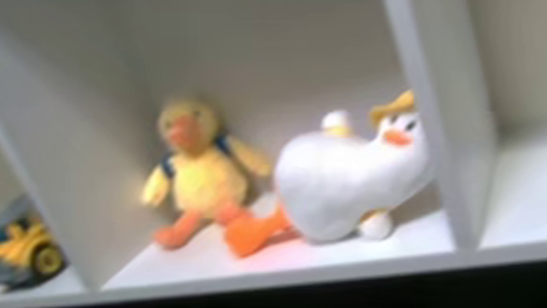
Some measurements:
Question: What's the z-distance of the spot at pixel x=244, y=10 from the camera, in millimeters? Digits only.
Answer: 500

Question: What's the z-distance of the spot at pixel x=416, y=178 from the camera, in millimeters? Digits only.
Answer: 339

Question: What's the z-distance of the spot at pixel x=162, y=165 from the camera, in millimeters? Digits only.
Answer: 528

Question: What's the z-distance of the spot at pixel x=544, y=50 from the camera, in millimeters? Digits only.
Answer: 426

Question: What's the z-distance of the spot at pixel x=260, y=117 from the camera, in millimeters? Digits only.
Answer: 533

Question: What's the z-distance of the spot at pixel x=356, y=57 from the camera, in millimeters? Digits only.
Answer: 473

